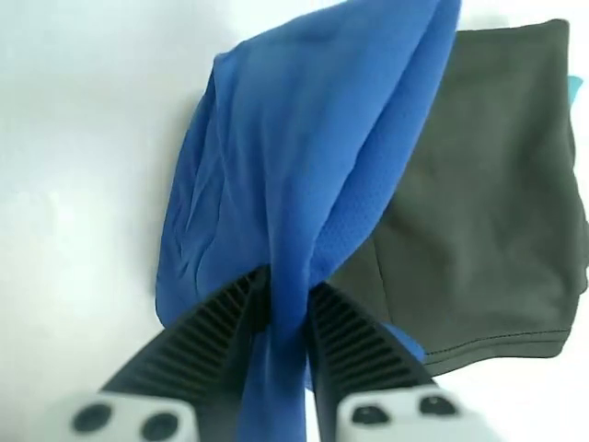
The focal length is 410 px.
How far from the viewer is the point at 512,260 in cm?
23.2

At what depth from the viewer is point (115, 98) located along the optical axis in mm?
232

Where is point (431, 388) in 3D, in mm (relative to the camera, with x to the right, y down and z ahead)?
(24, 32, 79)

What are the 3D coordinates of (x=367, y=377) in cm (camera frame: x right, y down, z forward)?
(1.3, 3.2, 8.5)

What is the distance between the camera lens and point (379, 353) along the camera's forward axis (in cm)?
9.2

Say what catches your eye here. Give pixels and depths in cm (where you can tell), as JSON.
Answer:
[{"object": "dark grey folded shirt", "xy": [488, 213], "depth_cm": 23.0}, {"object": "blue shirt", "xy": [276, 176]}]

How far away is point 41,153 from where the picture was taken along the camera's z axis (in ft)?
0.765

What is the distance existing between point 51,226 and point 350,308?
0.206m

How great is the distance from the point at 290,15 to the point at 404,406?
218 mm

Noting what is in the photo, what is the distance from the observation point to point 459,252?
221 millimetres

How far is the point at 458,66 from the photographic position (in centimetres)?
22.2

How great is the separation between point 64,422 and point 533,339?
0.252 meters

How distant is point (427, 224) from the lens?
219mm

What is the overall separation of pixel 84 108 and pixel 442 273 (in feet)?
0.707

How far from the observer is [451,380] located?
27.1 centimetres
